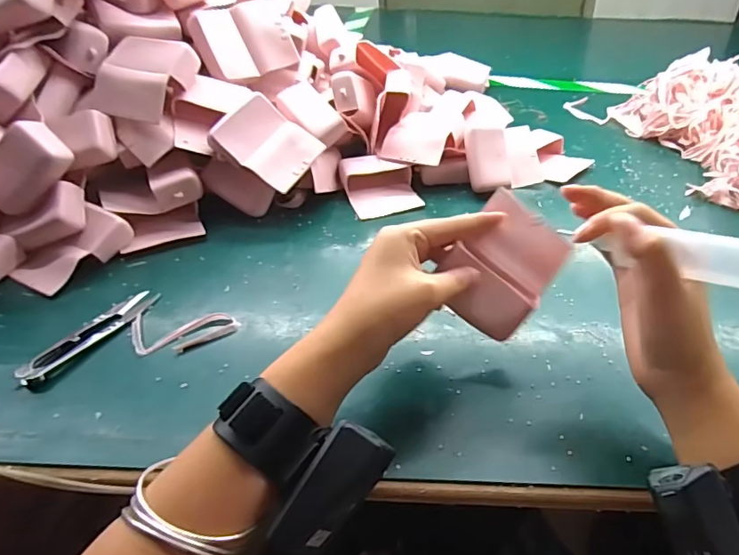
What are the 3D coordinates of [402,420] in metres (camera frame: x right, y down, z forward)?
(0.023, 0.094, 0.332)

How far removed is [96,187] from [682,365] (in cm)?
50.6

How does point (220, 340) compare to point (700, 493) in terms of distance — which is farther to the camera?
point (220, 340)

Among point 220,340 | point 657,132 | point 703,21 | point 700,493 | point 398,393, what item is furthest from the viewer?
point 703,21

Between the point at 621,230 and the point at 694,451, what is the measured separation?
0.128 meters

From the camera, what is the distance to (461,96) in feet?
2.149

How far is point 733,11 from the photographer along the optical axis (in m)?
1.479

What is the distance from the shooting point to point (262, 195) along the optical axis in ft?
1.632

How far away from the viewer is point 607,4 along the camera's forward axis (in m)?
1.563

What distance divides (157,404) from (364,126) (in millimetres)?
341

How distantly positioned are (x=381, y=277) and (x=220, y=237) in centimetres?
25.1

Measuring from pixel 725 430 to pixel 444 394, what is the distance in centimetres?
17.0

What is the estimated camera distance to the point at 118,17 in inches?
20.34

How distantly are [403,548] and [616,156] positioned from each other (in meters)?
0.585

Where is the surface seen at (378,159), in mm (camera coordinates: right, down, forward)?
(13, -125, 548)

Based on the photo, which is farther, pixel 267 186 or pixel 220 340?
pixel 267 186

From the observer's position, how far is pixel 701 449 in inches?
9.76

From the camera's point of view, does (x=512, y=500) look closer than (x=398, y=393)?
Yes

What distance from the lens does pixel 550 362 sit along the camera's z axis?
0.356m

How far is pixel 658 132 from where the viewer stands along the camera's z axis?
61.2 centimetres

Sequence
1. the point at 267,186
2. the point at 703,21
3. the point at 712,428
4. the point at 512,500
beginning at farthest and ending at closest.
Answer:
the point at 703,21 > the point at 267,186 > the point at 512,500 > the point at 712,428

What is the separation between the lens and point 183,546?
0.847 feet

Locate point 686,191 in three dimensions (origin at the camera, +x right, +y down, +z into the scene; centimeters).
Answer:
(35.5, -9.7, 52.3)
